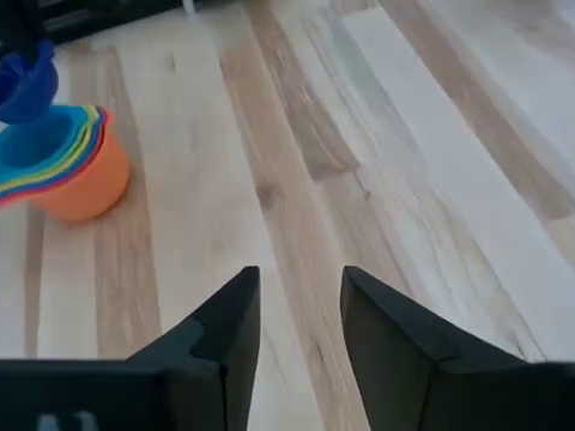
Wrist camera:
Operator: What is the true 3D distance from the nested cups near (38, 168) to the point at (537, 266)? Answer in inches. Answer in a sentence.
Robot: The segment joining the nested cups near (38, 168) and the point at (537, 266) has a length of 13.2 inches.
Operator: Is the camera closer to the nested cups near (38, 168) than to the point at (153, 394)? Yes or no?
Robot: no
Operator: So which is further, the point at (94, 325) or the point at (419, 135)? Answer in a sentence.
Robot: Of the point at (94, 325) and the point at (419, 135), the one sitting further away is the point at (419, 135).
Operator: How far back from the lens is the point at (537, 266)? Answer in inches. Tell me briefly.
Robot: The point at (537, 266) sits 10.0 inches from the camera.
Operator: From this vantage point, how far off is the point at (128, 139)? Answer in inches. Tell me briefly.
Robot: The scene depth at the point at (128, 139) is 13.8 inches.
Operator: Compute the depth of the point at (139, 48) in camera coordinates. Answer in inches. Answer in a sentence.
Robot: Relative to the camera, the point at (139, 48) sits at a depth of 16.6 inches.
